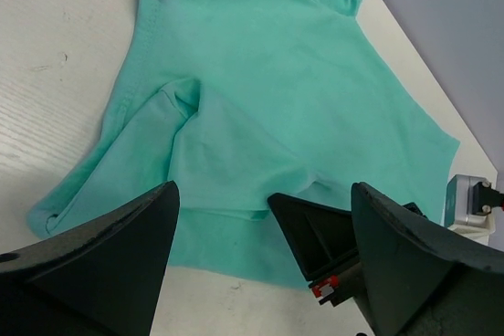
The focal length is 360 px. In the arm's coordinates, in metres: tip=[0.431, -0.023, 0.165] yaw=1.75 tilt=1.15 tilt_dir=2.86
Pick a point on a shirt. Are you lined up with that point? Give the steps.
Shirt: at (254, 253)
Where the gripper would land if lowered straight down: (132, 181)
Gap right in the image ≈ 0.123 m
Gap up in the image ≈ -0.069 m
Image right, in the arm's axes = (cos(yaw), sin(yaw)) = (cos(1.75), sin(1.75)) = (-0.178, 0.984)
Image up, in the arm's axes = (-sin(yaw), cos(yaw)) = (-0.984, -0.178)
Move = gap right × image right + gap up × image up = 0.123 × (-0.178, 0.984) + (-0.069) × (-0.984, -0.178) = (0.046, 0.133) m
New position = tip + move = (0.431, -0.023) + (0.046, 0.133) = (0.477, 0.110) m
Length of the move = √(0.046² + 0.133²) = 0.141 m
Lined up (within 0.02 m)? 0.141 ≥ 0.02, so no
